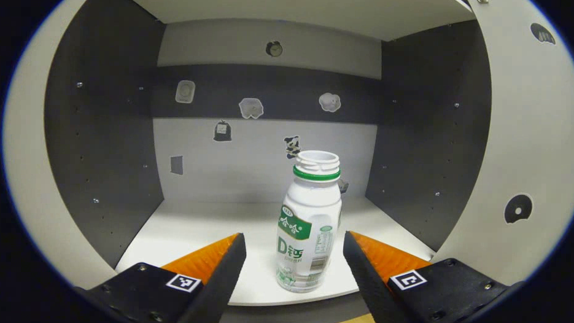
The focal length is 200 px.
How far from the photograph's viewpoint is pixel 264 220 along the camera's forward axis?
37.4 centimetres

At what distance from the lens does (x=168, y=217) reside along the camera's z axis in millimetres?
330

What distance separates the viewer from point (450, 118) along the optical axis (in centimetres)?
21.4

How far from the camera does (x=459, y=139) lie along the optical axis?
201 mm

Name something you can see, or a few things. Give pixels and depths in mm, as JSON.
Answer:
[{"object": "cabinet shelf", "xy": [191, 231], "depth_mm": 307}, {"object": "bottle", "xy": [309, 225], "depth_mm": 148}]

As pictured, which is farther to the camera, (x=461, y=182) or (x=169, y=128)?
(x=169, y=128)

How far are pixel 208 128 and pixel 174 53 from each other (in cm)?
20.1

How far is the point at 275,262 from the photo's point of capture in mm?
258

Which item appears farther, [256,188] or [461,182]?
[256,188]

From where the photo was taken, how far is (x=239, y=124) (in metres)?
0.37

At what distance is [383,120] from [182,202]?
0.50 meters

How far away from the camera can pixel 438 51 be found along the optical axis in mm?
202

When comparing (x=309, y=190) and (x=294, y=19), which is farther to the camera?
(x=294, y=19)

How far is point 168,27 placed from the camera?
265mm

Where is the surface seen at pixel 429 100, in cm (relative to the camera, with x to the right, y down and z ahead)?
(24.3, -11.2, 25.4)

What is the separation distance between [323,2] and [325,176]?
12.16 inches

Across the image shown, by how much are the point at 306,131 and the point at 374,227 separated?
26.3cm

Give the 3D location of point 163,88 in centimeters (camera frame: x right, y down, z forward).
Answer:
(-25.4, -15.9, 31.6)
